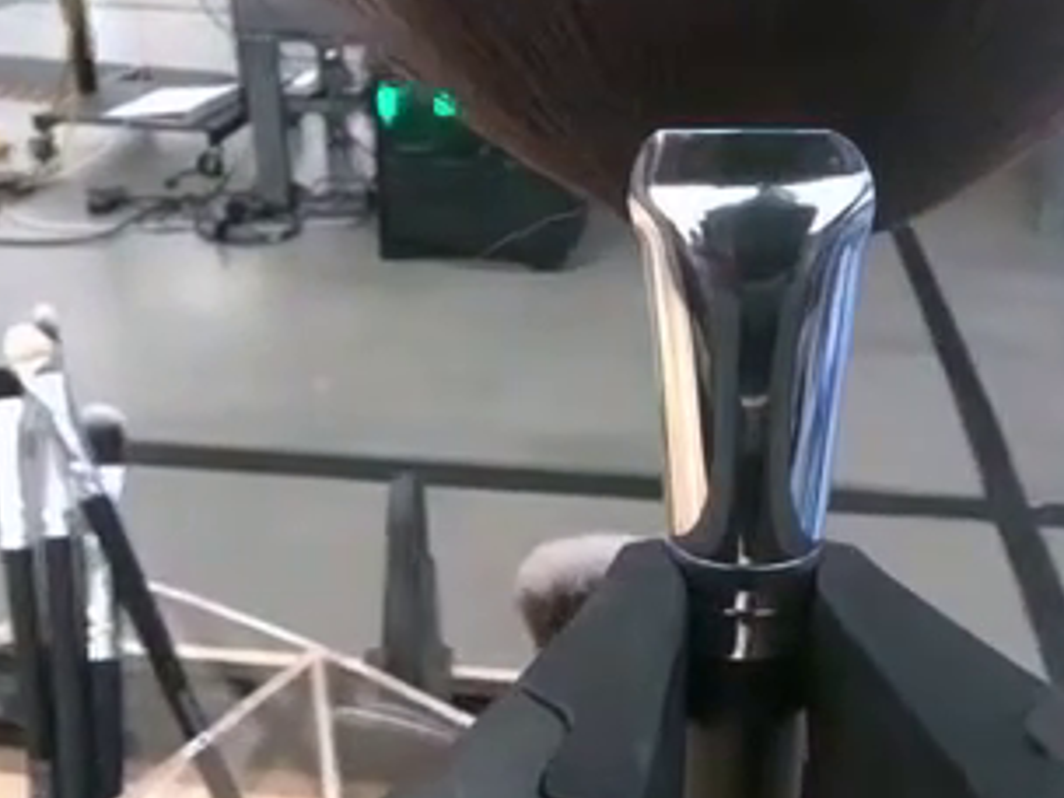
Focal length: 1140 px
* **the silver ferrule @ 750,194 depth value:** 8.6 centimetres
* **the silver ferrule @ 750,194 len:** 3.5 centimetres
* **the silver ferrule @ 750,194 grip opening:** 1.6 centimetres
